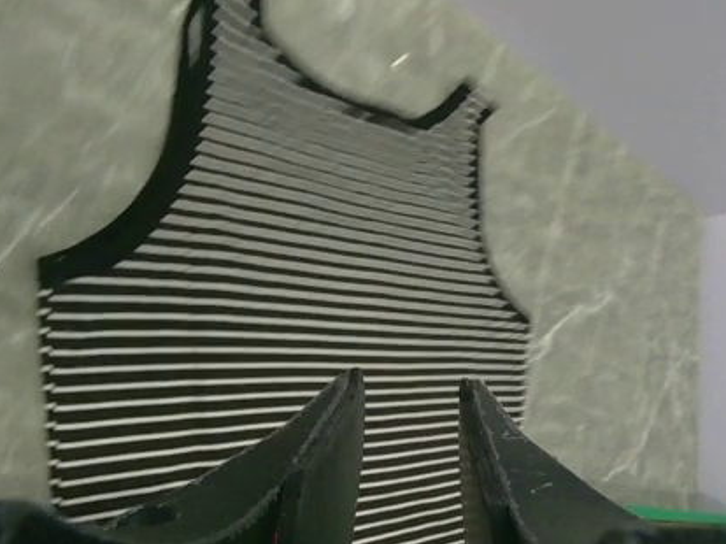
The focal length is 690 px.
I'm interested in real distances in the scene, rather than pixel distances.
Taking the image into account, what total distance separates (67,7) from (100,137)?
0.232ft

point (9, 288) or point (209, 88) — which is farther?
point (209, 88)

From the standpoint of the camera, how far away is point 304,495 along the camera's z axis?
8.7 cm

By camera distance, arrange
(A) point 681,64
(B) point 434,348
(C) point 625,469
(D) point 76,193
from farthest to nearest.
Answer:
1. (C) point 625,469
2. (A) point 681,64
3. (B) point 434,348
4. (D) point 76,193

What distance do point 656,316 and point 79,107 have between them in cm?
68.8

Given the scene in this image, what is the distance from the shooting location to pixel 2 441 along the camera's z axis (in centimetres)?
34.2

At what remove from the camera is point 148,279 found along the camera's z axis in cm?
40.2

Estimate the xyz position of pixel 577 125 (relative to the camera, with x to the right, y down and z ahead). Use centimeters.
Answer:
(23.7, -16.1, 74.4)

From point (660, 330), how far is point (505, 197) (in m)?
0.333

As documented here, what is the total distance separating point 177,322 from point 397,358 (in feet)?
0.579

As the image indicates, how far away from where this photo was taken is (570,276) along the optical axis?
27.51 inches

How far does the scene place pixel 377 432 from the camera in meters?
0.497

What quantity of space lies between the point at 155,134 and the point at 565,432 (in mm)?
465

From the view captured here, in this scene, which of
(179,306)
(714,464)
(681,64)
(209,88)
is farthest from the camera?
(714,464)

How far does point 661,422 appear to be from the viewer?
799 millimetres

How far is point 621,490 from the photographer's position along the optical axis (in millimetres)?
715

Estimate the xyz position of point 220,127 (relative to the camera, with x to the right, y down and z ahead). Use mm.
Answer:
(-88, -90, 446)

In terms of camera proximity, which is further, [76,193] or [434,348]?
[434,348]

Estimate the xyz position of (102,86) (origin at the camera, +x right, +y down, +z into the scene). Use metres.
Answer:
(-0.142, -0.101, 0.400)

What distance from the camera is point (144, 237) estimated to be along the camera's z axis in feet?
1.325

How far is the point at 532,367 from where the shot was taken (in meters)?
0.634

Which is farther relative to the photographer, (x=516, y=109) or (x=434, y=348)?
(x=516, y=109)

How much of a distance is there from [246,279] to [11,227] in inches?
5.27
